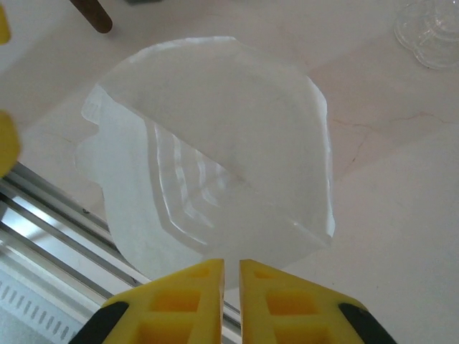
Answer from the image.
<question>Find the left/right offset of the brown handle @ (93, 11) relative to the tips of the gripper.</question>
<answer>Left 0.128 metres</answer>
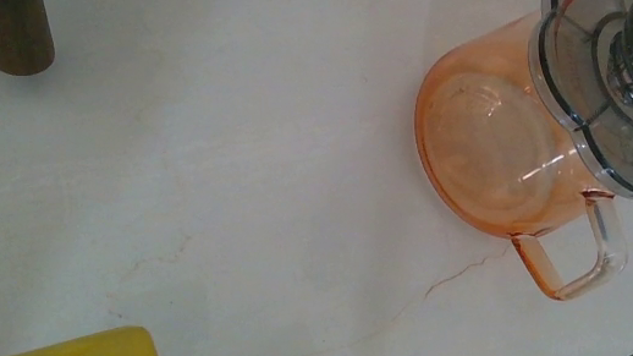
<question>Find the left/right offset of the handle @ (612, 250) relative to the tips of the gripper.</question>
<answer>Right 0.080 metres</answer>
